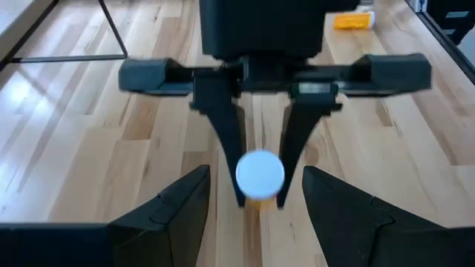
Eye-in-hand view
1. Quick sanity check: is the white cap located at 260,170 closer than 5.1 cm to the end effector tips? Answer yes or no.
yes
